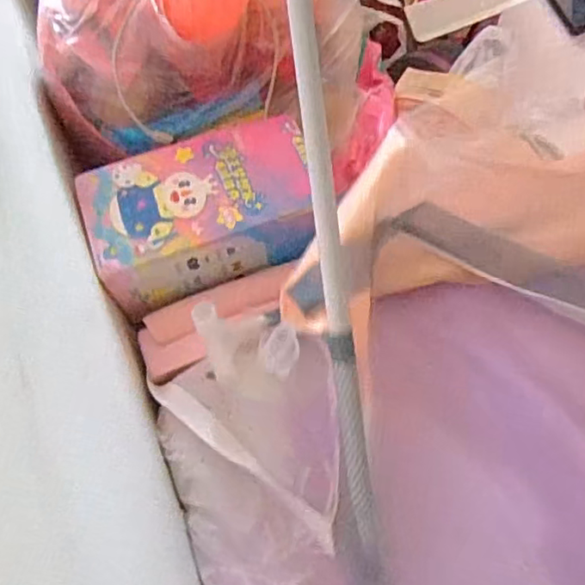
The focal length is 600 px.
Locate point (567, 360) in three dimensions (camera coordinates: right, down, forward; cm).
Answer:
(23.8, 5.9, 51.6)

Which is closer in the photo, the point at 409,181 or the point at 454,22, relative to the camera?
the point at 409,181

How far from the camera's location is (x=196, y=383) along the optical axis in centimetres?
52.2

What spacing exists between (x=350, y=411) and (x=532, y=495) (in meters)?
0.18

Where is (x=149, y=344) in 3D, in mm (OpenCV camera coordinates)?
(-134, 49, 558)

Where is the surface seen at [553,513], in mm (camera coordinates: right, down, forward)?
(202, 171, 461)

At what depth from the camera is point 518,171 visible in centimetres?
56.0

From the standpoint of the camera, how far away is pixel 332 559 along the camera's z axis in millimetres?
445

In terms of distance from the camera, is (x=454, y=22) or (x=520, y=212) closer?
(x=520, y=212)

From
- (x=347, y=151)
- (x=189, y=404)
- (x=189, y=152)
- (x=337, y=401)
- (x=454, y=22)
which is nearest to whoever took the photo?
(x=337, y=401)

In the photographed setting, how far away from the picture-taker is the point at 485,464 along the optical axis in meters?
0.47

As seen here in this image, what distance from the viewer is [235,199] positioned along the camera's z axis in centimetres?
53.9

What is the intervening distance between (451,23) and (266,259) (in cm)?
76.5

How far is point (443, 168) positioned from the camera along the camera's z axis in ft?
1.78

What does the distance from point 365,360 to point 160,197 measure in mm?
235

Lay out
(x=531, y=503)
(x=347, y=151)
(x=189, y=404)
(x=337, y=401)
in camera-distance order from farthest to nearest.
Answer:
(x=347, y=151) > (x=189, y=404) > (x=531, y=503) > (x=337, y=401)

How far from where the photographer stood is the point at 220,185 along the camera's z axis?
54.5 centimetres

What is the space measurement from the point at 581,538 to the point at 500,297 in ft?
0.67

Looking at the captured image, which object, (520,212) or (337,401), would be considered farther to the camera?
(520,212)

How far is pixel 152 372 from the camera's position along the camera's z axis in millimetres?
547

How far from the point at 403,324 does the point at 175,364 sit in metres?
0.21

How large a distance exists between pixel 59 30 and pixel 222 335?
321mm

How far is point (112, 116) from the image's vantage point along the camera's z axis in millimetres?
578
